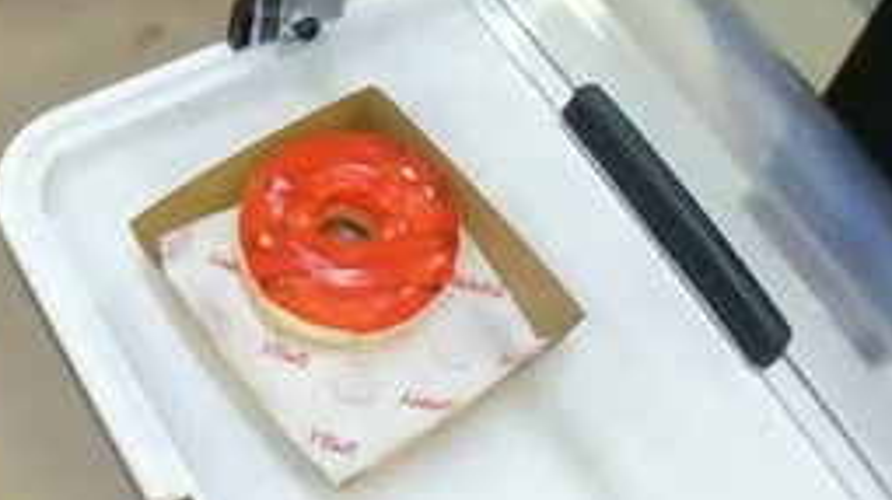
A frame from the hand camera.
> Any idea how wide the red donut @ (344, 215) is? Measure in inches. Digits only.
3.5
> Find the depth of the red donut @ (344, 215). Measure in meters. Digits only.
0.517
